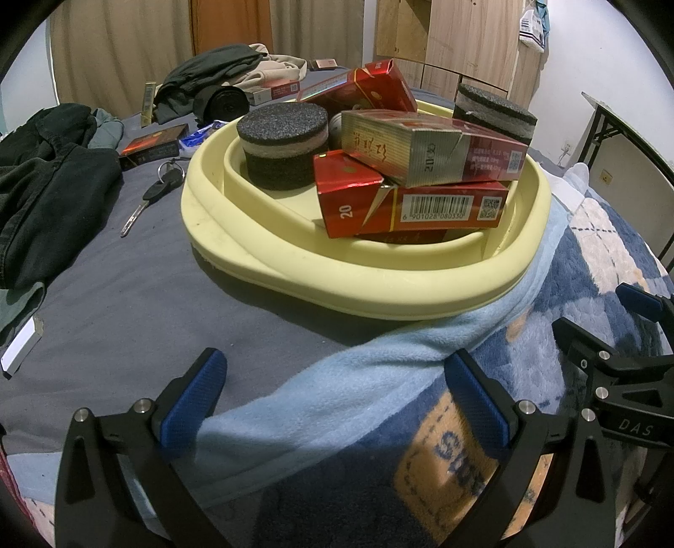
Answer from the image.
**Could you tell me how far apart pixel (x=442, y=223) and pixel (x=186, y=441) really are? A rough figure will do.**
About 13cm

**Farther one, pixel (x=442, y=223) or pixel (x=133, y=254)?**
Pixel (x=133, y=254)

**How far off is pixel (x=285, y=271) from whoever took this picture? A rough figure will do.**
About 9cm

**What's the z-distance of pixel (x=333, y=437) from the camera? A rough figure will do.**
About 8cm

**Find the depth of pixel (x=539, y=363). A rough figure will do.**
About 9cm

